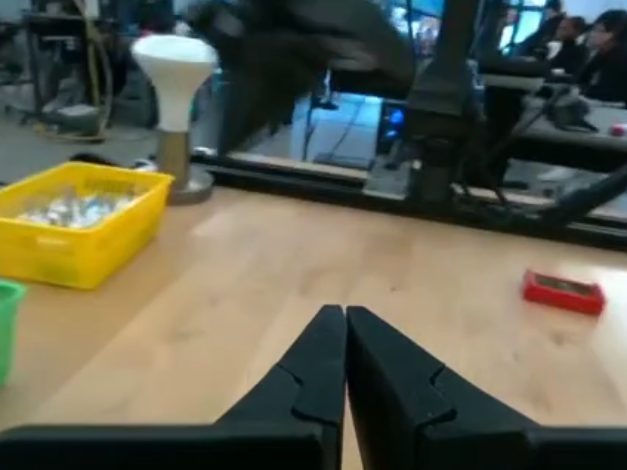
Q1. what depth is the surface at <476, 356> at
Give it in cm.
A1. ~34.0 cm

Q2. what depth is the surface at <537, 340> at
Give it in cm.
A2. ~36.5 cm

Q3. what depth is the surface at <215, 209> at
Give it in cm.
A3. ~55.6 cm

